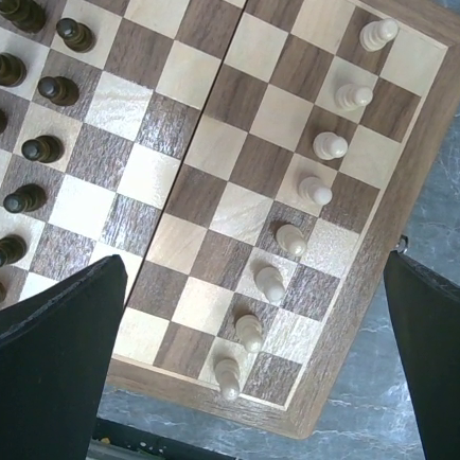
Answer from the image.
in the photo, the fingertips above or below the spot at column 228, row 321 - Above
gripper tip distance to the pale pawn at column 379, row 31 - 16.4 centimetres
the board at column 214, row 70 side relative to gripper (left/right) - Left
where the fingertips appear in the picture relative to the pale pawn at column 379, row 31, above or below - Below
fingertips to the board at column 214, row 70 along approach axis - 14.4 centimetres
